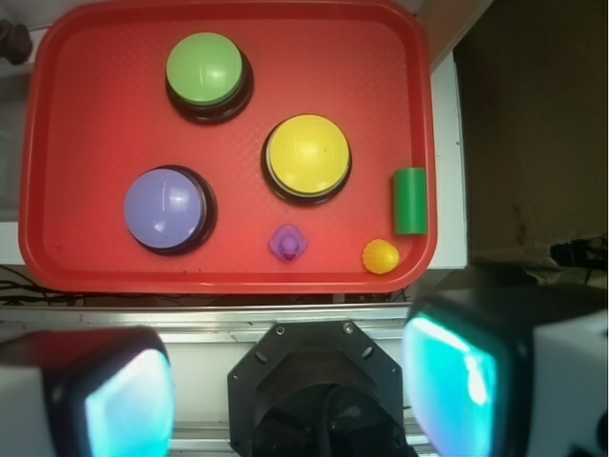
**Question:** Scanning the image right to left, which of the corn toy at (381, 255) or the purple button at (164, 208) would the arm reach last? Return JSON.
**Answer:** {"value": "the purple button"}

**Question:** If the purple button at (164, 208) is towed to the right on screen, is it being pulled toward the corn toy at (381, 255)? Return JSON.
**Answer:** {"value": "yes"}

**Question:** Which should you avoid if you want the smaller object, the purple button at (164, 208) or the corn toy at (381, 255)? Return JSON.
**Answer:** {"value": "the purple button"}

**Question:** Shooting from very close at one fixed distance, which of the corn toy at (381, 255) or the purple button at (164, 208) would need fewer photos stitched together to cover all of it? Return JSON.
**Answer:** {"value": "the corn toy"}

